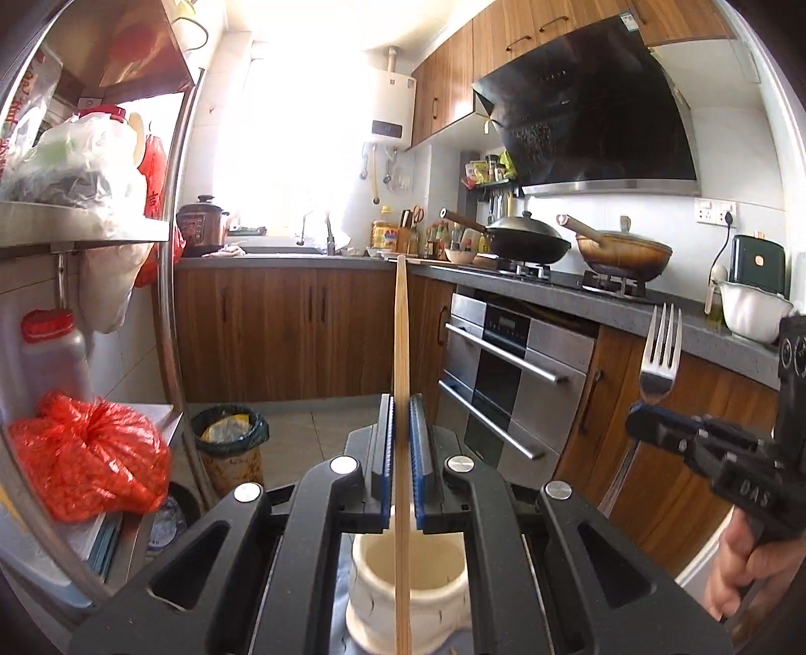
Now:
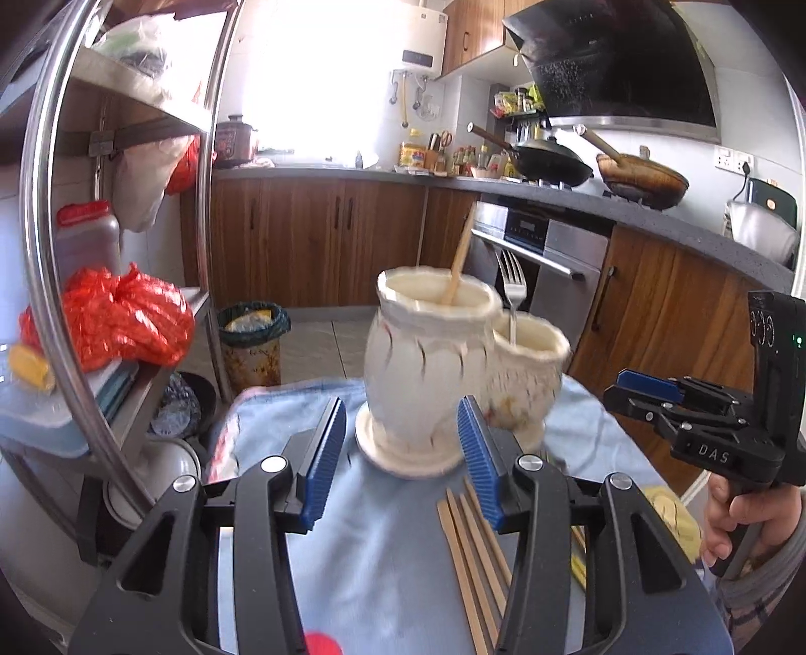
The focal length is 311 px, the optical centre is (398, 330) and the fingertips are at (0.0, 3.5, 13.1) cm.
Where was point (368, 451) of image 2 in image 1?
[360, 641]
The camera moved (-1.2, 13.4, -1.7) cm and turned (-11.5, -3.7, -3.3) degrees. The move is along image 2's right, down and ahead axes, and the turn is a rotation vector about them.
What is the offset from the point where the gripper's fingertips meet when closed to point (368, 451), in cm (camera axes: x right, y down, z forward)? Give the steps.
Same point in image 1: (360, 641)
Lens distortion: too large to triangulate
Depth by eye ≈ 23.5 cm
Right of the camera ≈ -2.4 cm
Down from the camera ≈ 9.7 cm
Offset = (right, down, depth) - fingertips = (-2.4, 9.7, 23.5) - (0.0, 3.5, 13.1) = (-2.4, 6.2, 10.4) cm
Is that point where the fingertips would close? no
